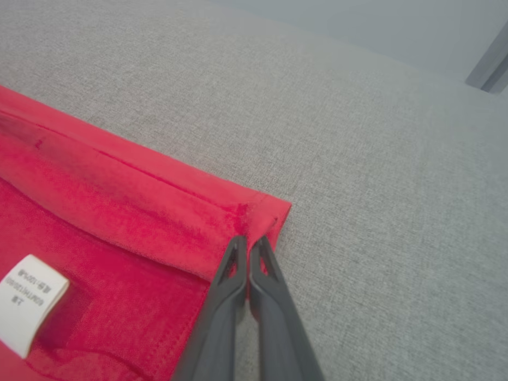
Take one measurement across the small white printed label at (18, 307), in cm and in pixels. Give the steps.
Physical size: about 3.2 cm
Edges: (0, 339), (45, 264)
Apparent size = sqrt((45 - 0)^2 + (339 - 264)^2) = 87 px
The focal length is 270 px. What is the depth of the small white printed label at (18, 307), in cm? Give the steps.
Distance from the camera = focal length * physical size / apparent size = 270 * 3.2 / 87 = 9.9 cm
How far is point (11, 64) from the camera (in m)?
0.21
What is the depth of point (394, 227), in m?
0.14
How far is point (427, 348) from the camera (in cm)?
11.1
